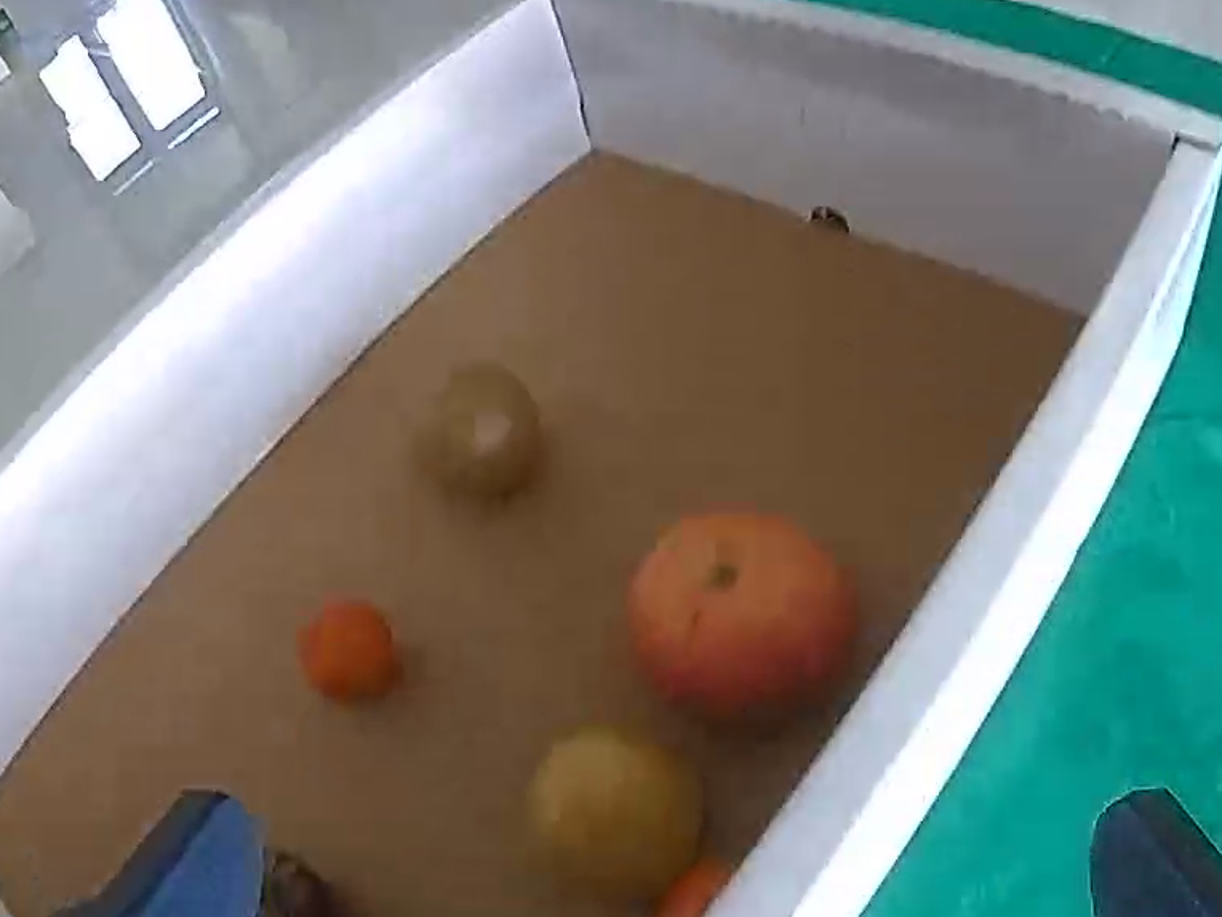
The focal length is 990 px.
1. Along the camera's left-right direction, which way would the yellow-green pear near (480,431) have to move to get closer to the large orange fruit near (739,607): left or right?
right
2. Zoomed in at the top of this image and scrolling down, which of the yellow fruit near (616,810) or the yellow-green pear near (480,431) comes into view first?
the yellow-green pear
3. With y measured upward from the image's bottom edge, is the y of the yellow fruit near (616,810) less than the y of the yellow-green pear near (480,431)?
yes
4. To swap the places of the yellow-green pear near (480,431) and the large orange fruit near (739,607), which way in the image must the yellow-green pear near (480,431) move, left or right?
right
